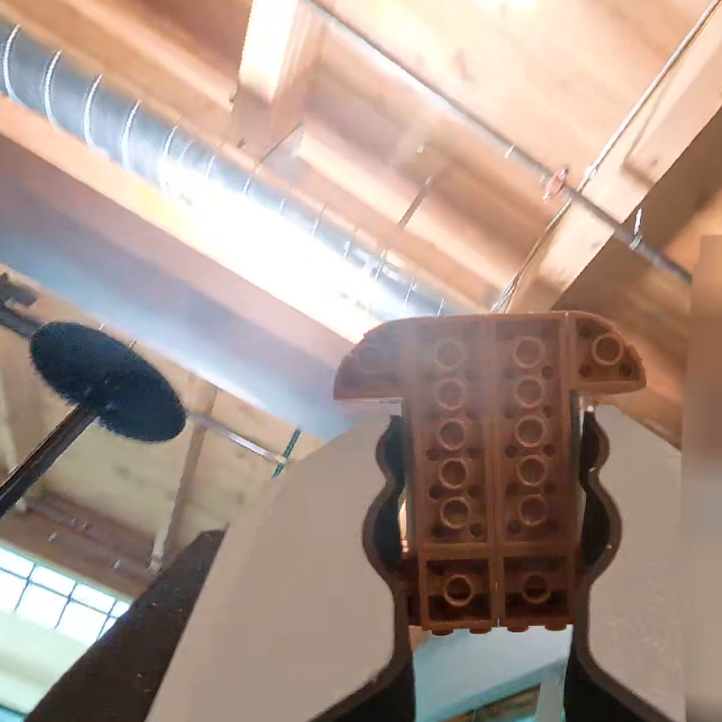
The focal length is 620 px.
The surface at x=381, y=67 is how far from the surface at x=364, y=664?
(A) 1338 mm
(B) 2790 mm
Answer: (B)
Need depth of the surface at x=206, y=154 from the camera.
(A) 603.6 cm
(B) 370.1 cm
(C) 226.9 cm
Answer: (C)
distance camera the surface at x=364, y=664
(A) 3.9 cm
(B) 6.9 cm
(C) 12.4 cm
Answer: (B)
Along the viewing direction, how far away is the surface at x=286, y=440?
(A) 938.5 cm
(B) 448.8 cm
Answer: (B)
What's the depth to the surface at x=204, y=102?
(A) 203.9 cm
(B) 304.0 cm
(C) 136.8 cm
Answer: (B)
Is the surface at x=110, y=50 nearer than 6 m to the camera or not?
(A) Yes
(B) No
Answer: (A)
